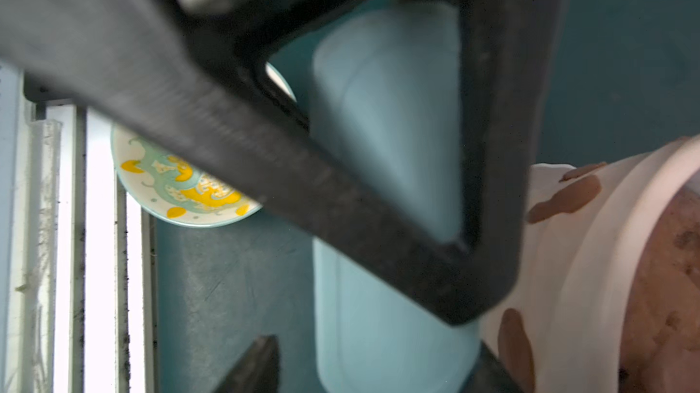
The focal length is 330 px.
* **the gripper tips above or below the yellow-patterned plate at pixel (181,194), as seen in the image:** below
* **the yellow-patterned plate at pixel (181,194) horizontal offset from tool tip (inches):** left by 5
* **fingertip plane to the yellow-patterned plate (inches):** 6
